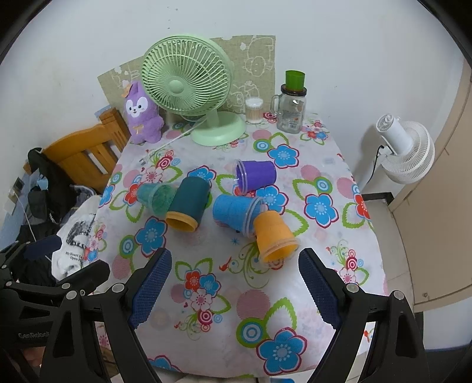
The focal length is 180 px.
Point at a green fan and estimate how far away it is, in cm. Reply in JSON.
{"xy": [189, 85], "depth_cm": 30.5}
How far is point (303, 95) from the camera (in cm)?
39.6
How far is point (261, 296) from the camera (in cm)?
28.2
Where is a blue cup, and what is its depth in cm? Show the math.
Position in the image: (236, 211)
Endpoints: (216, 198), (255, 218)
Size in pixels = sqrt((255 - 216)^2 + (218 - 198)^2) = 44 px
Real size: about 8.2 cm
Depth = focal length * real size / size in pixels = 180 * 8.2 / 44 = 33.5 cm
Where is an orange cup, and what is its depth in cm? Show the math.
Position in the image: (273, 234)
Endpoints: (257, 246), (288, 226)
Size in pixels = sqrt((288 - 257)^2 + (246 - 226)^2) = 37 px
Real size: about 6.0 cm
Depth = focal length * real size / size in pixels = 180 * 6.0 / 37 = 29.2 cm
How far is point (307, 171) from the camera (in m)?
0.419
